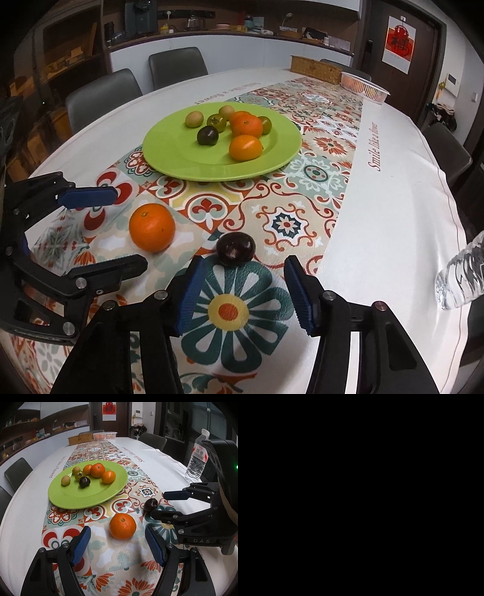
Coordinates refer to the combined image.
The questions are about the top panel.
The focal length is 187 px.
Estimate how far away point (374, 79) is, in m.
1.32
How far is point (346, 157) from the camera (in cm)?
24.7
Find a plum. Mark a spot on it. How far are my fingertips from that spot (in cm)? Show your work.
Where the fingertips would meet: at (246, 259), depth ≈ 12.9 cm
Plum: at (236, 250), depth ≈ 12.6 cm
Ahead = object depth - fingertip depth = 12.6 - 12.9 = -0.3 cm
Right of the fingertips ≈ -0.7 cm
Down from the fingertips ≈ -0.8 cm
Straight-line distance = sqrt(ahead^2 + right^2 + down^2) = sqrt((-0.3)^2 + (-0.7)^2 + (-0.8)^2) = 1.1 cm
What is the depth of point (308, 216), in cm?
17.4
